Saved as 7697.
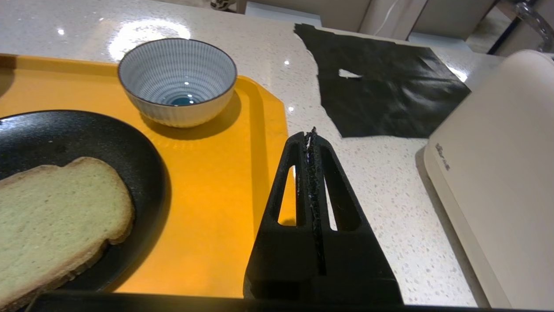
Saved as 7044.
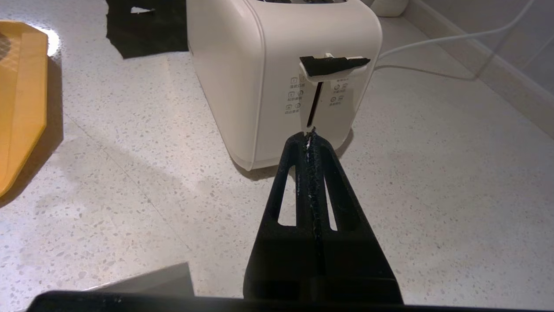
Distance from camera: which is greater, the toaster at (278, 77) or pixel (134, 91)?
pixel (134, 91)
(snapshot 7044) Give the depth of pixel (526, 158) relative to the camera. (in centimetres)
42.2
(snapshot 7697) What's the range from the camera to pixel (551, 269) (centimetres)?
19.3
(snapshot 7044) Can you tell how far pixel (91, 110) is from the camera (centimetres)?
32.4
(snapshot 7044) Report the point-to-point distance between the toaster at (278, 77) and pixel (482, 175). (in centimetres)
34.0
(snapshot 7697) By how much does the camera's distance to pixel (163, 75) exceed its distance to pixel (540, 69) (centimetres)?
11.2
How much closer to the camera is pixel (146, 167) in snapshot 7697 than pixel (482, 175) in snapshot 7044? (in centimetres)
12.3
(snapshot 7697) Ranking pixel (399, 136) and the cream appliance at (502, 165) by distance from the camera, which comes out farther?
pixel (399, 136)
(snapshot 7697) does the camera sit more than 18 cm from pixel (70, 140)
Yep.
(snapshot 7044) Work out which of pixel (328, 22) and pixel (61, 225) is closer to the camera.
pixel (328, 22)
